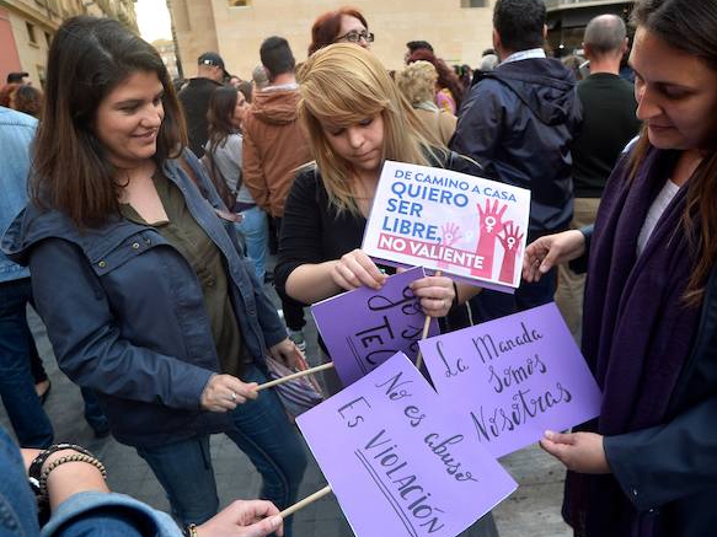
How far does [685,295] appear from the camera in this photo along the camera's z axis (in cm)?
102

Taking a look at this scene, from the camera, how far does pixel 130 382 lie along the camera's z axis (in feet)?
5.36

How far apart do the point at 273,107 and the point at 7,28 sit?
18.0m

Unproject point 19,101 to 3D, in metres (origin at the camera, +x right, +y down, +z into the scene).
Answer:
(-2.72, -1.37, 4.55)

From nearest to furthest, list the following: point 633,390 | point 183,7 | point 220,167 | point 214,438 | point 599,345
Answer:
point 633,390 < point 599,345 < point 214,438 < point 220,167 < point 183,7

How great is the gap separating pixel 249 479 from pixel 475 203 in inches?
87.0

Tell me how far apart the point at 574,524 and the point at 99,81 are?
6.39ft

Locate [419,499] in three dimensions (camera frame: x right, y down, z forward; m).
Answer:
(0.16, 0.56, 1.29)

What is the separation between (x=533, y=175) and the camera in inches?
115

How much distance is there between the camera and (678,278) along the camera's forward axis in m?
1.08

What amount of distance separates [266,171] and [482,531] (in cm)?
287

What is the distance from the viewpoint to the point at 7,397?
3145 millimetres

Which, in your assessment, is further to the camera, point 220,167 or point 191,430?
point 220,167

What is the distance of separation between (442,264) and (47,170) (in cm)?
119

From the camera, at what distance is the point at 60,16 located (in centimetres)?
2476

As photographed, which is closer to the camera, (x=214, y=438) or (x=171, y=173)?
(x=171, y=173)

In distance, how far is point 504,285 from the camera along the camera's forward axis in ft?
4.85

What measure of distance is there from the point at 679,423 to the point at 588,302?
47 cm

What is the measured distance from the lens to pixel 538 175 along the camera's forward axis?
9.63 ft

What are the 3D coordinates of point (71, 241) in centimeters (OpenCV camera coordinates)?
(-80, -8, 158)

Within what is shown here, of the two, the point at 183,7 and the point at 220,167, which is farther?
the point at 183,7

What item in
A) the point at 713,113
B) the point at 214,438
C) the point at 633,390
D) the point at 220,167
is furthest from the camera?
the point at 220,167

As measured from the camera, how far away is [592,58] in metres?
3.42
